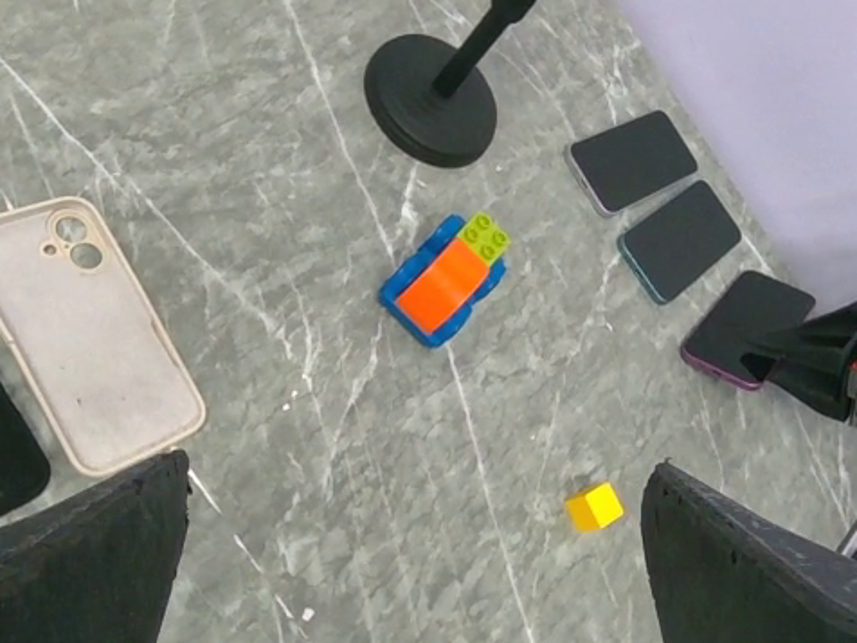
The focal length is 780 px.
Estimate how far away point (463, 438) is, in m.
0.52
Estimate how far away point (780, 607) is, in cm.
8.8
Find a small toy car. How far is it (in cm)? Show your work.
Position in the image: (449, 278)
Edge pixels: (421, 246), (478, 301)
Size in the image = sqrt((478 - 421)^2 + (301 - 246)^2) = 79 px
Physical size ≈ 5.4 cm
Depth = focal length * physical size / size in the image = 780 * 5.4 / 79 = 53.3 cm
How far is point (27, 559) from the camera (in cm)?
9.4
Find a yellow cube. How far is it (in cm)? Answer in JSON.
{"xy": [593, 507], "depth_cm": 52.9}
